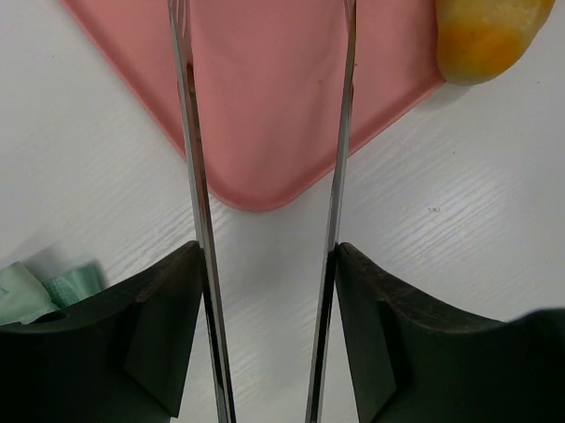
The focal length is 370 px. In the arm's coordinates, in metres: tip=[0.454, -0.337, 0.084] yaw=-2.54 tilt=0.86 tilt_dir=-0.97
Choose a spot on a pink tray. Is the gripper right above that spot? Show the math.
Pink tray: at (269, 34)
Where the gripper would land: (274, 229)
Gap right in the image: about -0.001 m
Gap up in the image: about 0.108 m
Image right, in the arm's axes = (cos(yaw), sin(yaw)) = (cos(-2.54), sin(-2.54)) = (-0.824, -0.566)
Image up, in the arm's axes = (-sin(yaw), cos(yaw)) = (0.566, -0.824)
Move = gap right * image right + gap up * image up = -0.001 * (-0.824, -0.566) + 0.108 * (0.566, -0.824) = (0.062, -0.088) m
Target = tip + move = (0.454, -0.337) + (0.062, -0.088) = (0.516, -0.425) m
Distance to move = sqrt(0.062^2 + (-0.088)^2) = 0.108 m
Lined up (within 0.02 m)? 0.108 >= 0.02, so no
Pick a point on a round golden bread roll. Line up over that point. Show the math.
Round golden bread roll: at (491, 17)
Where the gripper would land: (274, 229)
Gap right in the image: about 0.098 m
Gap up in the image: about 0.097 m
Image right, in the arm's axes = (cos(yaw), sin(yaw)) = (cos(-2.54), sin(-2.54)) = (-0.824, -0.566)
Image up, in the arm's axes = (-sin(yaw), cos(yaw)) = (0.566, -0.824)
Move = gap right * image right + gap up * image up = 0.098 * (-0.824, -0.566) + 0.097 * (0.566, -0.824) = (-0.026, -0.135) m
Target = tip + move = (0.454, -0.337) + (-0.026, -0.135) = (0.428, -0.472) m
Distance to move = sqrt((-0.026)^2 + (-0.135)^2) = 0.137 m
Lined up already (within 0.02 m)? 0.137 >= 0.02, so no
